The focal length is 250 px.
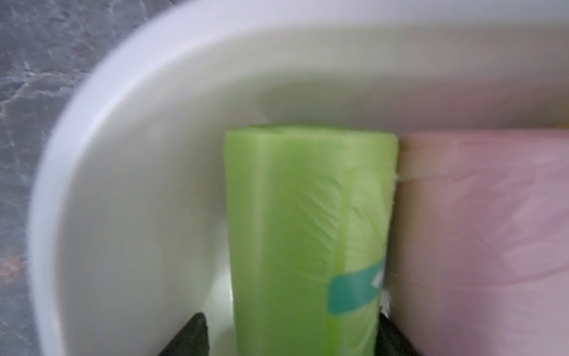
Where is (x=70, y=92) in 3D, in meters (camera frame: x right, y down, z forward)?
(-0.088, -0.033, 0.105)

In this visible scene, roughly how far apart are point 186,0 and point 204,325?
112mm

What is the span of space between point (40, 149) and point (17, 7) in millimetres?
51

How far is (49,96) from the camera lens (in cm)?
10.6

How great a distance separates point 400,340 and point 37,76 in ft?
0.526

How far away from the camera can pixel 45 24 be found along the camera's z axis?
0.100m

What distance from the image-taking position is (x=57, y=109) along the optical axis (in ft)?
0.350

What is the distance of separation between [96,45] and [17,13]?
0.108 feet

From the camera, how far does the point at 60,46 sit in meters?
0.102

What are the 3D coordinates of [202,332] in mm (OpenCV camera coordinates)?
(-30, 53, 90)

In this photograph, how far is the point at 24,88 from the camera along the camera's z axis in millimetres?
106

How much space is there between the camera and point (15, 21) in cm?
10.1

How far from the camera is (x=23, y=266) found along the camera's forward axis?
0.124 m

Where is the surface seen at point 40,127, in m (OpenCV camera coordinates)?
(-0.105, -0.020, 0.109)

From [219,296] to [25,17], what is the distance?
0.132 m

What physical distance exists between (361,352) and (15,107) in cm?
15.8

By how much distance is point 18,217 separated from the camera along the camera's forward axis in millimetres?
119

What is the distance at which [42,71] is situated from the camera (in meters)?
0.104
